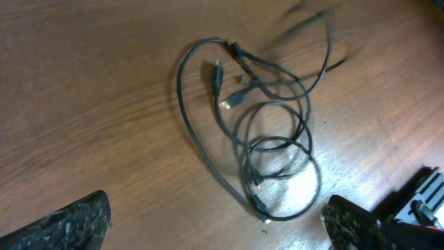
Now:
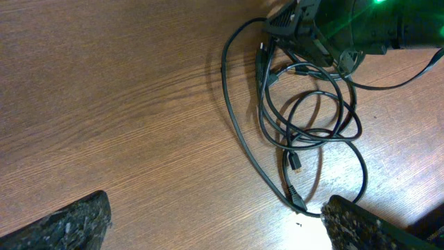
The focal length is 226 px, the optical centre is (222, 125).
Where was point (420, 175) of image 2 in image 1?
[367, 171]
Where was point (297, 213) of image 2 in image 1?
[263, 221]
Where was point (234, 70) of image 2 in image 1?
[190, 88]
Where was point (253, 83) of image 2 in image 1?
[210, 99]
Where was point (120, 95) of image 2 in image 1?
[72, 121]
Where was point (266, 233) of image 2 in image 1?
[234, 244]
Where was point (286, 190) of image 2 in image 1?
[250, 200]
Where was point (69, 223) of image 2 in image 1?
on the gripper
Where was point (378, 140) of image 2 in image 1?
[329, 143]
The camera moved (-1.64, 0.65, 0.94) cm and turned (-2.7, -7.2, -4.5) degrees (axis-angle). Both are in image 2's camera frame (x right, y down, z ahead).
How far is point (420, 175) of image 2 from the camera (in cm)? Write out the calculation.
In image 1: (367, 171)
Lens distortion: small
Without the rotation = (367, 171) rotated by (2.7, 7.2, 4.5) degrees = (405, 177)
Parallax in x = 405 − 420 = -15 px
Pixels from centre = 405 − 222 = 183 px
Depth = (focal length × move right − pixels from centre × move ahead) ÷ parallax = (226 × (-1.64) − 183 × 0.94) ÷ (-15) = (-370.64 − 172.02) ÷ (-15) = -542.66 ÷ (-15) = 36.2 cm
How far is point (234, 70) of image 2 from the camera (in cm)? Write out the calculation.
In image 1: (190, 88)
Lens distortion: small
Without the rotation = (190, 88) rotated by (2.7, 7.2, 4.5) degrees = (222, 76)
Parallax in x = 222 − 234 = -12 px
Pixels from centre = 222 − 222 = 0 px
Depth = (focal length × move right − pixels from centre × move ahead) ÷ parallax = (226 × (-1.64) − 0 × 0.94) ÷ (-12) = (-370.64 − 0) ÷ (-12) = -370.64 ÷ (-12) = 30.9 cm
